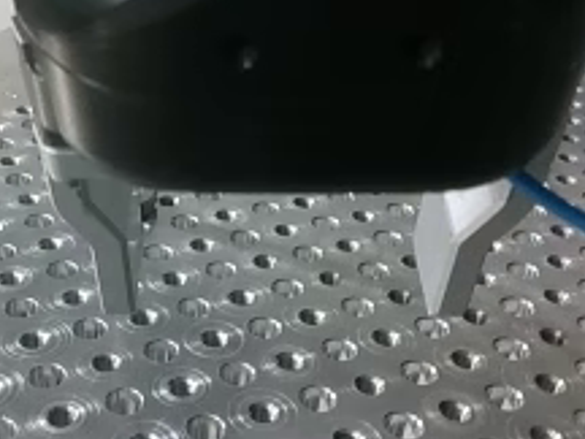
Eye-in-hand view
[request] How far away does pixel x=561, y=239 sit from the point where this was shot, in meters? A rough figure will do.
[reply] Approximately 0.27 meters.
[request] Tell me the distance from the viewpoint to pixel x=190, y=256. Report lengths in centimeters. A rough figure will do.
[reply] Approximately 24 centimeters.
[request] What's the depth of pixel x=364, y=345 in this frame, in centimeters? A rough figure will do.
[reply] 21 centimeters, roughly.
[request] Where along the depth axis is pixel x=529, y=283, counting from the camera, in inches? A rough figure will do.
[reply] It's about 10 inches away.
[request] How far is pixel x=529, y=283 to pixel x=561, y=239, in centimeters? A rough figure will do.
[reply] Around 3 centimeters, point to point.
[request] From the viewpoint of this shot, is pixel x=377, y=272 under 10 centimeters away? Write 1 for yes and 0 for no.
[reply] 0
